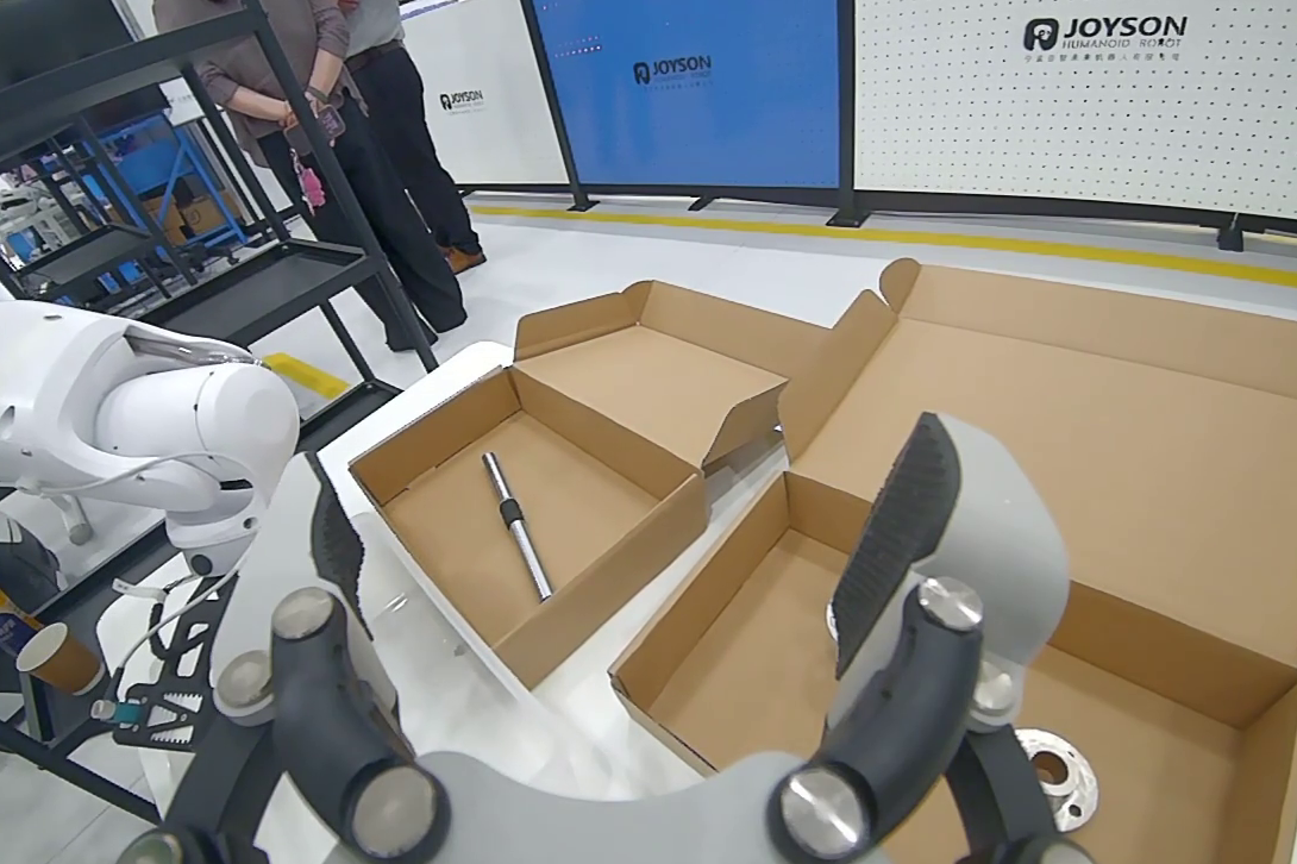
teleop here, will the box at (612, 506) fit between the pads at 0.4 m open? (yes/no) Yes
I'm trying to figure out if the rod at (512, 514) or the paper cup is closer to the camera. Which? The rod
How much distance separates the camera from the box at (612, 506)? ~0.539 m
